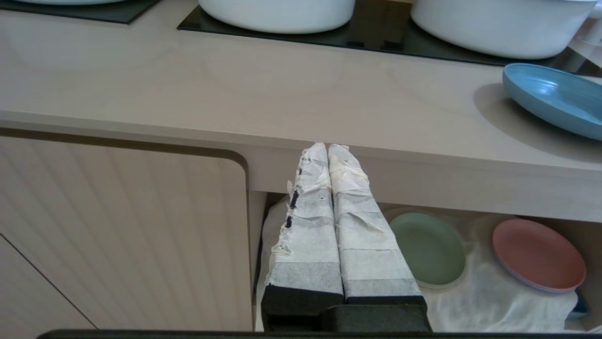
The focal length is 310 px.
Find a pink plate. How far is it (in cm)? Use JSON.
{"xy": [537, 254], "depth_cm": 77.9}
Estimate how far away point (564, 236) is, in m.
0.816
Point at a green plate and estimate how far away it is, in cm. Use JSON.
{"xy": [427, 248], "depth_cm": 77.6}
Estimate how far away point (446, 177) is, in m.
0.387
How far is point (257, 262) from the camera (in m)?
0.713
